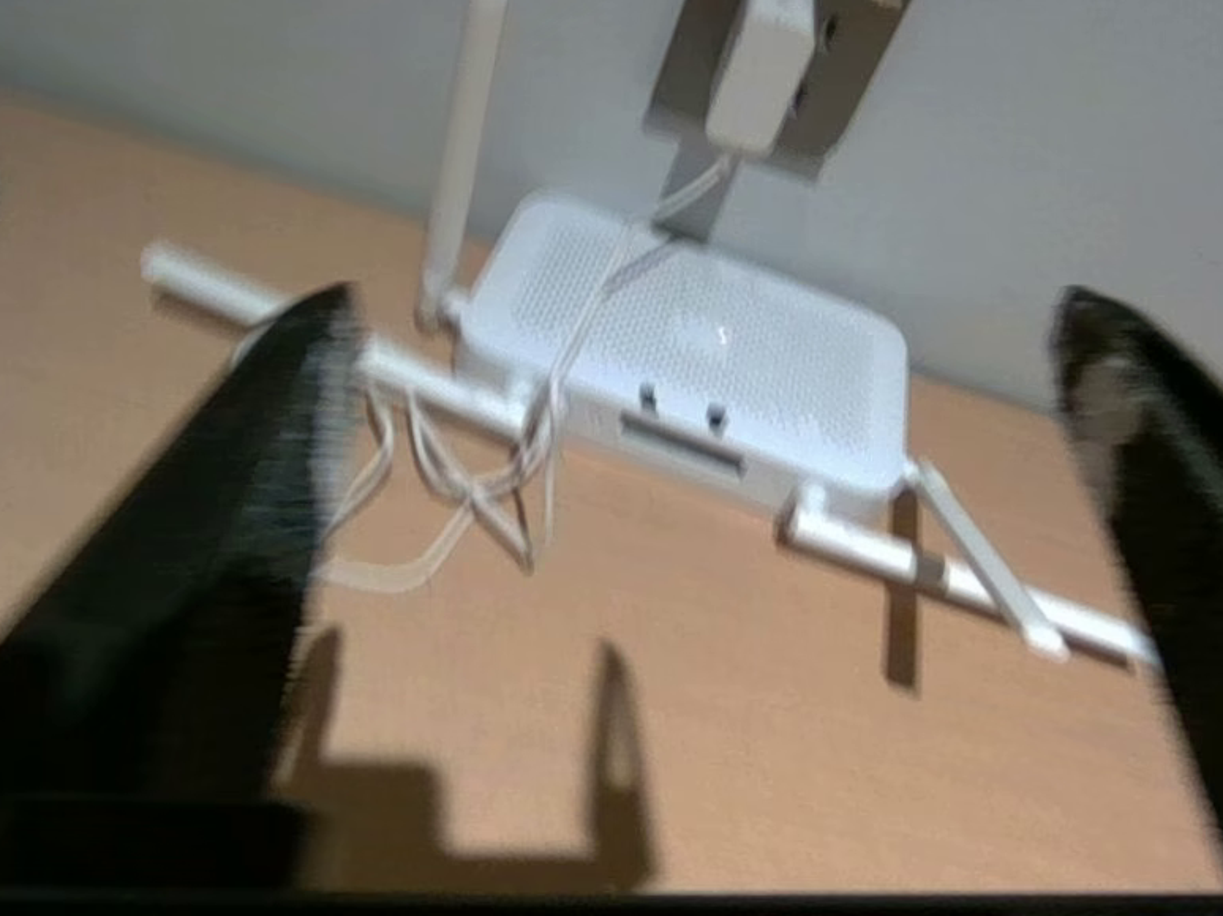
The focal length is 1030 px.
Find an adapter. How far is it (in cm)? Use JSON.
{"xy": [759, 59], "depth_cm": 43.3}
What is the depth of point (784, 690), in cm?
39.7
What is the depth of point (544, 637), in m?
0.401
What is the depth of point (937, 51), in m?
0.463
